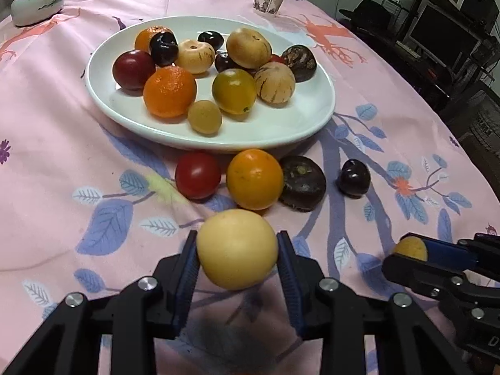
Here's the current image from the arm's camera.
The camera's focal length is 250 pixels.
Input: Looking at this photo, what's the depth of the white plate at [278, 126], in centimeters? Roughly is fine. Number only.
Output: 23
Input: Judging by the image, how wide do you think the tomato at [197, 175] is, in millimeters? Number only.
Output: 30
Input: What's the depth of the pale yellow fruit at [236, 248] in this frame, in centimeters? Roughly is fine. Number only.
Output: 10
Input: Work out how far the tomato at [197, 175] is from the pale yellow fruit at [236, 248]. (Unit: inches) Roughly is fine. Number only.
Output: 3
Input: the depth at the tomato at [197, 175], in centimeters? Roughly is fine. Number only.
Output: 16
